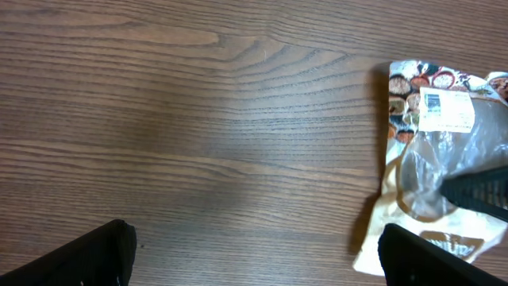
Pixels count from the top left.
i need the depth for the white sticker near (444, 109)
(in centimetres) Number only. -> 25.3
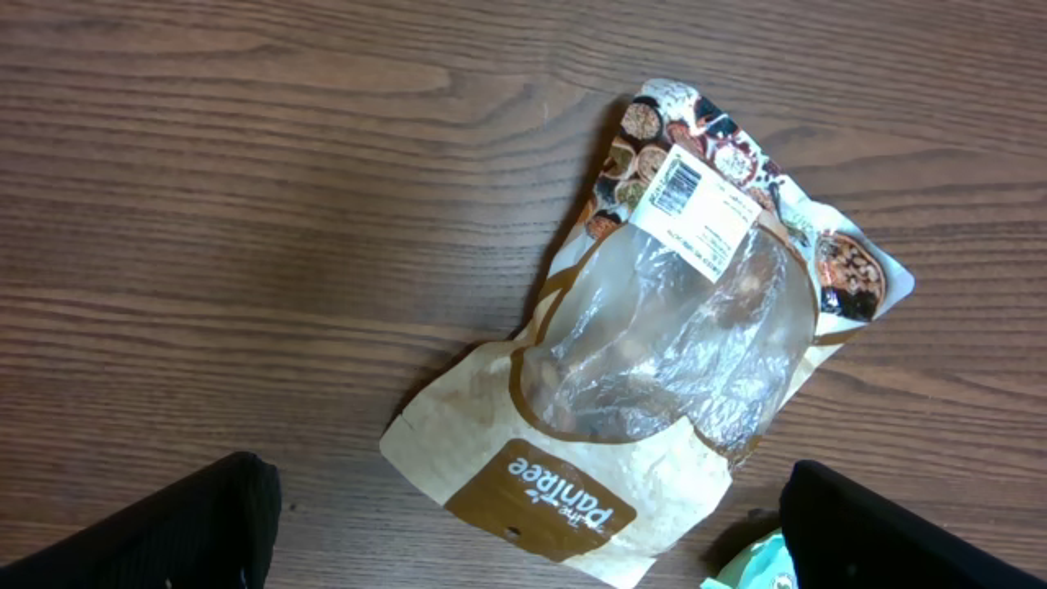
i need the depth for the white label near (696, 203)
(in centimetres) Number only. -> 21.7
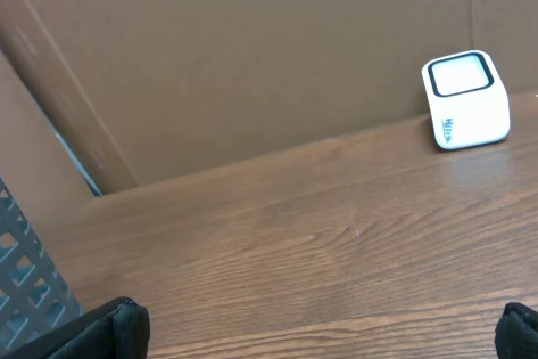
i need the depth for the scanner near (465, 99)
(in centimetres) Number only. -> 44.5
